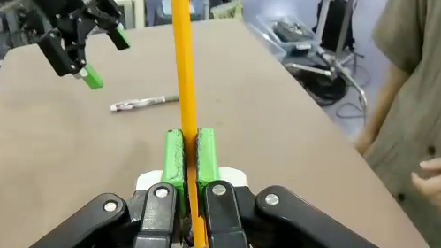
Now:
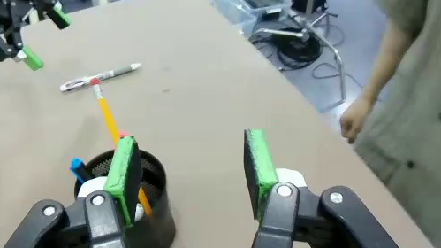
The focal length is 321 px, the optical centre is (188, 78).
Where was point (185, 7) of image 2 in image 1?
[233, 39]
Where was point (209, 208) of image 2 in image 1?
hidden
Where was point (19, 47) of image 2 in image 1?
[82, 64]
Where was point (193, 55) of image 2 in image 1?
[243, 89]
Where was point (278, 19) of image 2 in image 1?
[307, 56]
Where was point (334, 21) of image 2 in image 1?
[361, 62]
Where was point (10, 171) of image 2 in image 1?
[53, 186]
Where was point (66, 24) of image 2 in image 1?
[127, 46]
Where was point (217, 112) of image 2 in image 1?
[268, 148]
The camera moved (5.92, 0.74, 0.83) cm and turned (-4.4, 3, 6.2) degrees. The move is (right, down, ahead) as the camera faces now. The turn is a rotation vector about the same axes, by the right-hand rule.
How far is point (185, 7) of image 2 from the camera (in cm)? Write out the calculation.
In image 1: (233, 39)
Lens distortion: small
With the camera's turn undone = (233, 39) rotated by (4.4, -3, -6.2) degrees = (211, 10)
Disparity in x = 211 − 185 = 26 px
Pixels from centre = 211 − 188 = 23 px
Depth = (focal length × move right − pixels from centre × move ahead) ÷ disparity = (321 × 5.92 − 23 × 0.83) ÷ 26 = (1900.32 − 19.09) ÷ 26 = 1881.23 ÷ 26 = 72.4 cm
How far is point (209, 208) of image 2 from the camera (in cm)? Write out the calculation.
In image 1: hidden, so can't triangulate
Depth by eye ≈ 34.1 cm
